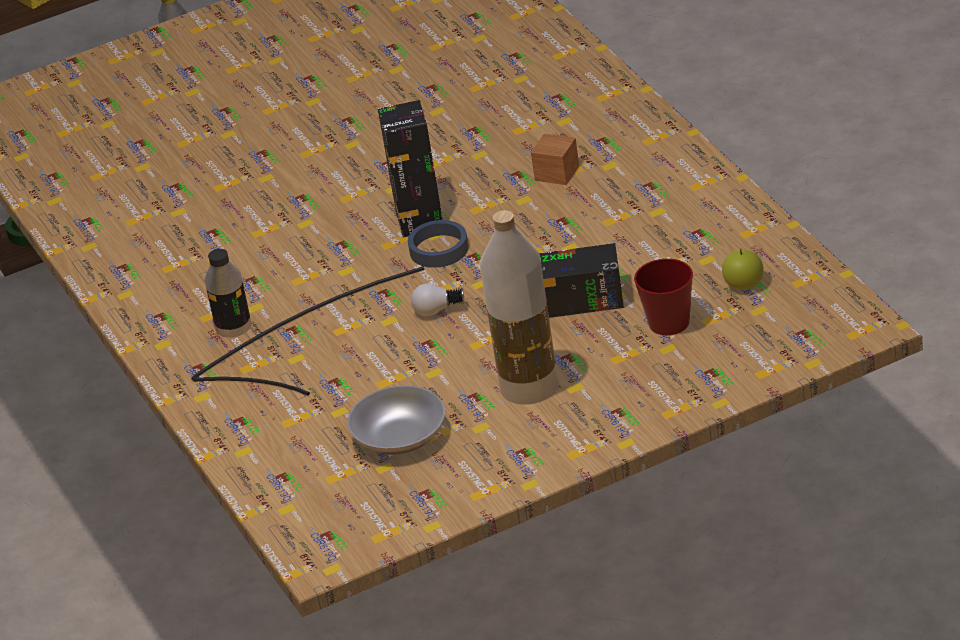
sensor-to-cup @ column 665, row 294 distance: 5.06 meters.
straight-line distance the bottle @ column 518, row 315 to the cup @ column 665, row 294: 0.25 meters.
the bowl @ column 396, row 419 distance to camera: 5.04 meters.
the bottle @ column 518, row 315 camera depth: 4.94 meters.
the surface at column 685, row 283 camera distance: 5.13 meters.
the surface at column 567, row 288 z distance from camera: 5.17 meters.
